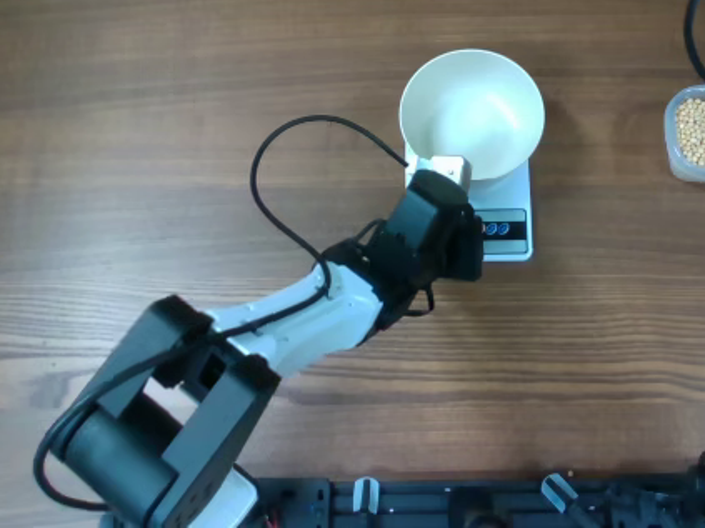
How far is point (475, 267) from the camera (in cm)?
79.4
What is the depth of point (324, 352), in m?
0.59
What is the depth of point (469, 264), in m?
0.80
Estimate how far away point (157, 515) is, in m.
0.43
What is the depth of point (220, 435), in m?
0.44
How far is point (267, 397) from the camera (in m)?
0.45
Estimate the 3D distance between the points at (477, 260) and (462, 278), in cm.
2.8
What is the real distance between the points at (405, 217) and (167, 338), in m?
0.27
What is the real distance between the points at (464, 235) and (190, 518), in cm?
40.8
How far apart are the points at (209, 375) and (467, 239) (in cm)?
36.7
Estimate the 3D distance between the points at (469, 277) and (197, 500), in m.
0.40
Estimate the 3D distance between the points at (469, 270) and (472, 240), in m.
0.03
